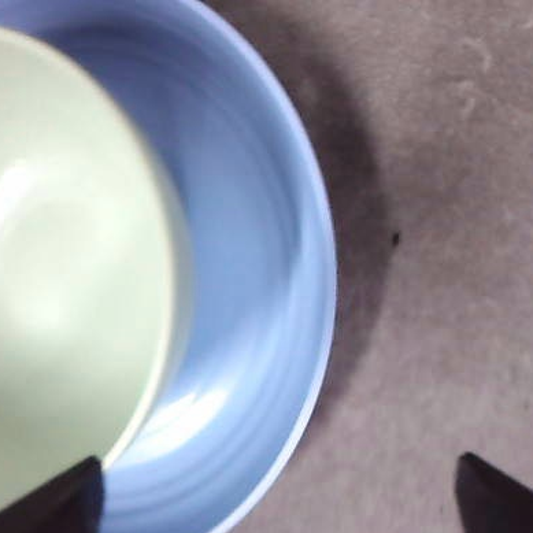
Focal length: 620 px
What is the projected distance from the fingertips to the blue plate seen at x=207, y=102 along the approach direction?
106 mm.
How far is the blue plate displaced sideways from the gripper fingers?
Left: 23 mm.
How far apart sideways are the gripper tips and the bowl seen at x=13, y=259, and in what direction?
Left: 97 mm.
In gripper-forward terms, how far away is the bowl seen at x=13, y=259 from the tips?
115 mm.
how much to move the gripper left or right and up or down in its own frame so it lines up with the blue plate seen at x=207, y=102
Left: 23 mm; up: 68 mm.
